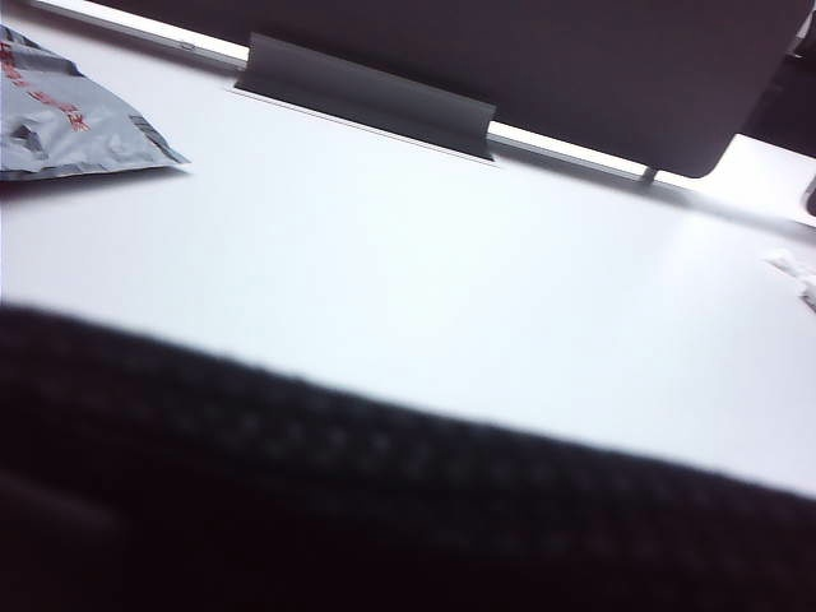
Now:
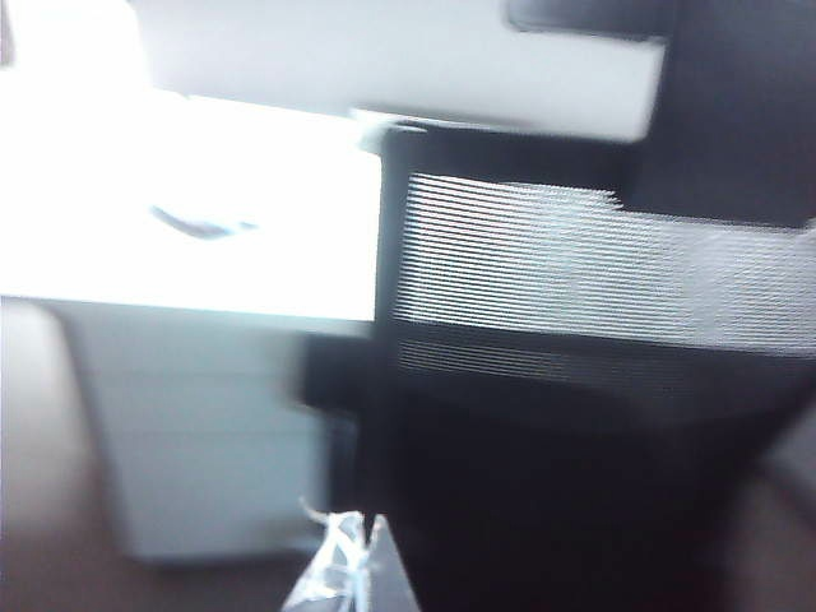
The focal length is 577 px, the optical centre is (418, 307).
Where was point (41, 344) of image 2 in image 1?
out of view
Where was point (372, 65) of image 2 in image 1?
out of view
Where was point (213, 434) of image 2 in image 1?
out of view
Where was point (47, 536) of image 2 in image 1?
out of view
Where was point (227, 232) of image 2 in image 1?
out of view
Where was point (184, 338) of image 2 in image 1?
out of view
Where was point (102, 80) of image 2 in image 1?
out of view
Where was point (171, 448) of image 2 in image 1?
out of view
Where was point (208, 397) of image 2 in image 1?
out of view
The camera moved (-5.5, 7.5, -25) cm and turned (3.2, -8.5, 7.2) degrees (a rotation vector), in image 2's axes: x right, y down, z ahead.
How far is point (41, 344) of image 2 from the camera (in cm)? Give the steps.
In image 1: out of view, so can't triangulate
Estimated depth ≈ 184.7 cm
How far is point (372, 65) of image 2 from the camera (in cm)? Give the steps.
In image 1: out of view, so can't triangulate
Estimated depth ≈ 113.9 cm
